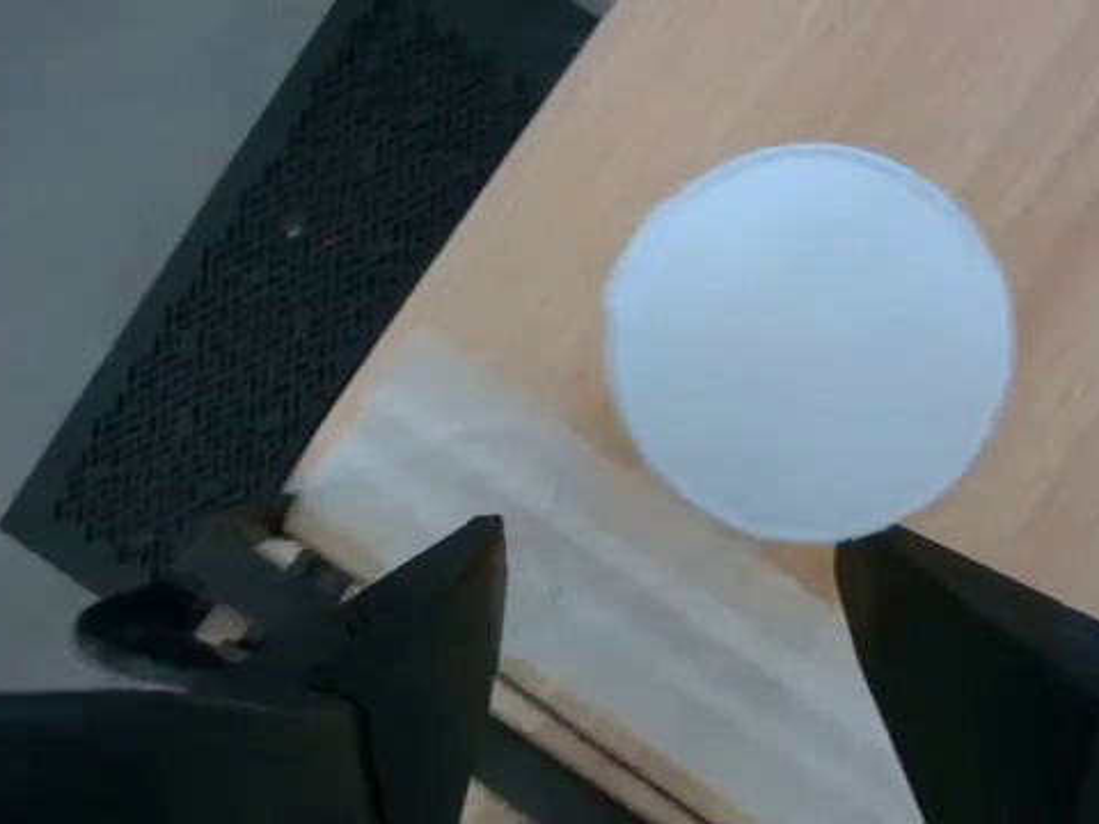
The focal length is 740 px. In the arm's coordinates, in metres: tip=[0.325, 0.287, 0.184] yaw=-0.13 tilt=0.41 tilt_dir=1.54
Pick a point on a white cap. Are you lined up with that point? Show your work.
White cap: at (807, 342)
Where the gripper would land: (663, 528)
Gap right in the image ≈ 0.014 m
Gap up in the image ≈ 0.025 m
Image right, in the arm's axes = (cos(yaw), sin(yaw)) = (cos(-0.13), sin(-0.13)) = (0.992, -0.130)
Image up, in the arm's axes = (-sin(yaw), cos(yaw)) = (0.130, 0.992)
Move = gap right × image right + gap up × image up = 0.014 × (0.992, -0.130) + 0.025 × (0.130, 0.992) = (0.017, 0.023) m
New position = tip + move = (0.325, 0.287) + (0.017, 0.023) = (0.342, 0.310) m
Length of the move = √(0.017² + 0.023²) = 0.029 m
Lined up (within 0.02 m)? 0.029 ≥ 0.02, so no
